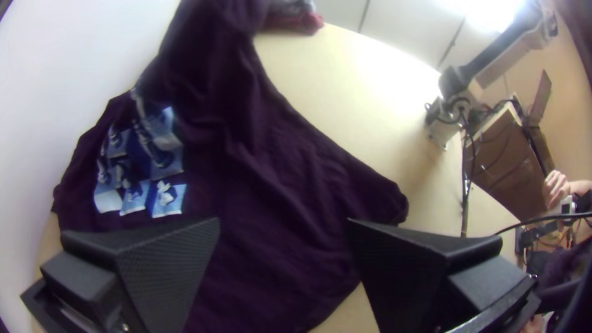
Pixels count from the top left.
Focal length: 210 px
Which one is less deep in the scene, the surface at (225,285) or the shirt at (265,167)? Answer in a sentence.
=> Of the shirt at (265,167) and the surface at (225,285), the one nearer the lens is the surface at (225,285).
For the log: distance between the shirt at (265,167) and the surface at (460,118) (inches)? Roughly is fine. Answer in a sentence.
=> Measured in 3D, the distance from the shirt at (265,167) to the surface at (460,118) is 14 inches.
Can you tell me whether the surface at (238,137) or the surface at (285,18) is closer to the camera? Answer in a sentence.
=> Between the surface at (238,137) and the surface at (285,18), the one that comes first in depth is the surface at (238,137).
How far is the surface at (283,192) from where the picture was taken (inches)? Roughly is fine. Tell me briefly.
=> The scene depth at the surface at (283,192) is 11 inches.
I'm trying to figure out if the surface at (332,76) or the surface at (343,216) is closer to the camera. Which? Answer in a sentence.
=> Of the surface at (332,76) and the surface at (343,216), nearest the camera position is the surface at (343,216).
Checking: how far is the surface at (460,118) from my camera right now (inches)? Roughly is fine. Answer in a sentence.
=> Judging by eye, the surface at (460,118) is 11 inches from the camera.
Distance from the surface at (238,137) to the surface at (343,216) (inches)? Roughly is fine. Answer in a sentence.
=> The surface at (238,137) lies at a distance from the surface at (343,216) of about 7 inches.
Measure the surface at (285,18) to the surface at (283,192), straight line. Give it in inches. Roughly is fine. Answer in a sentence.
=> The actual distance between the surface at (285,18) and the surface at (283,192) is close to 18 inches.
